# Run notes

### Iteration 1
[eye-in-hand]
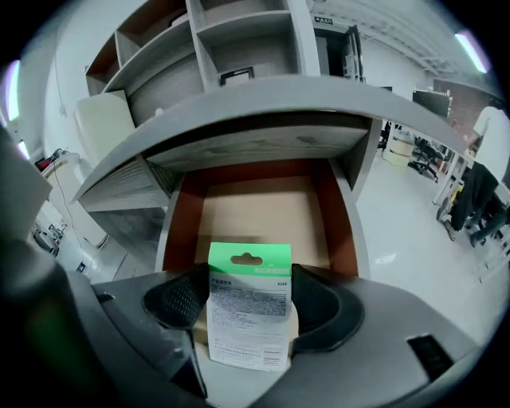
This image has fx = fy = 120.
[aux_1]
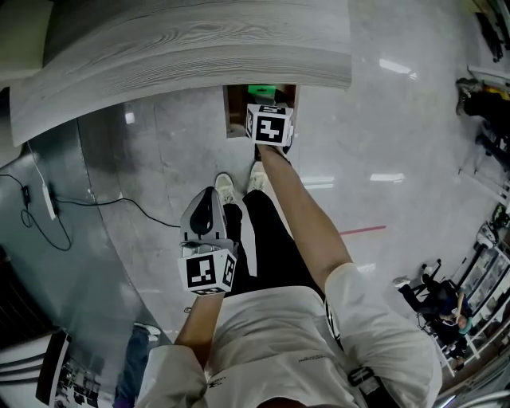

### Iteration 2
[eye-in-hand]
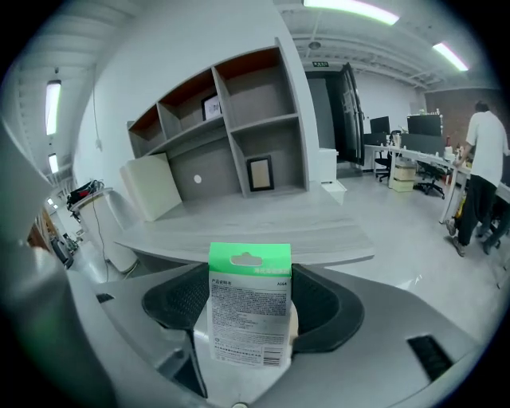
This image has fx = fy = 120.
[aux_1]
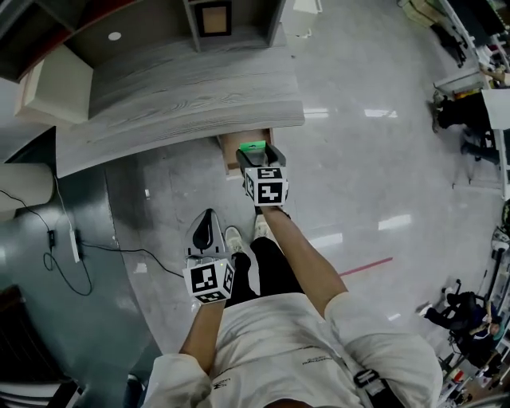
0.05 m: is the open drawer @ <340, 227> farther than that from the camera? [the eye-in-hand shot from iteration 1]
Yes.
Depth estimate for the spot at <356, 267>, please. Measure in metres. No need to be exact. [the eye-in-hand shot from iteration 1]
0.07 m.
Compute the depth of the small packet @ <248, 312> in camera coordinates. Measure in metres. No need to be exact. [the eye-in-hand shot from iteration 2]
0.07 m.
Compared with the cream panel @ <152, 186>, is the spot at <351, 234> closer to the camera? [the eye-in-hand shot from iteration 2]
Yes.
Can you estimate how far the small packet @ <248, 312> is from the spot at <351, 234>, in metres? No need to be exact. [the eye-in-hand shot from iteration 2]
0.24 m.
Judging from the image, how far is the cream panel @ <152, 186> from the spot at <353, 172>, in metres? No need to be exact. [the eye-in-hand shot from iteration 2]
3.76 m.
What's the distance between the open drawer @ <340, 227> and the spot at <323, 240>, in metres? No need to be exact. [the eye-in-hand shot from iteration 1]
0.04 m.
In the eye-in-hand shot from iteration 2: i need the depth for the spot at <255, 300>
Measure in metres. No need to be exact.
0.08 m.
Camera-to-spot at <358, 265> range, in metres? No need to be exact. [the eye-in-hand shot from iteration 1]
0.07 m.
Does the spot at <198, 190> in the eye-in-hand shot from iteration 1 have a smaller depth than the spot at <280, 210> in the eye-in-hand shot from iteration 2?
Yes.
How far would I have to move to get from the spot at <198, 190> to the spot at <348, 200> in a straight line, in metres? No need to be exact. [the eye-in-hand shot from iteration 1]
0.19 m.
